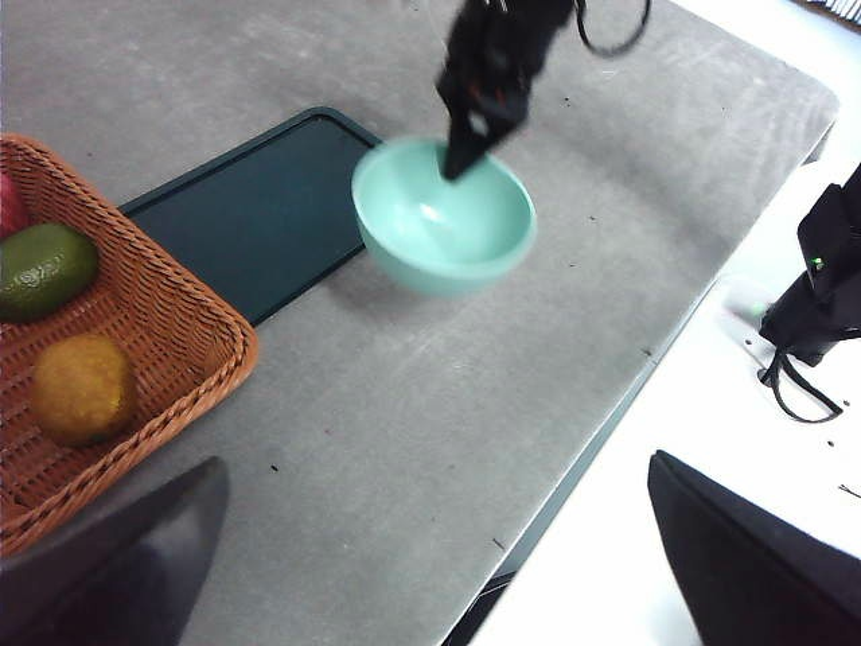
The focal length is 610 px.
gripper approach distance the dark green fruit = 29.0 centimeters
side shift to align with the dark green fruit = left: 26.5 centimeters
the yellow-brown fruit lateral side vs the fingertips = left
the yellow-brown fruit depth from viewpoint = 36.6 centimeters
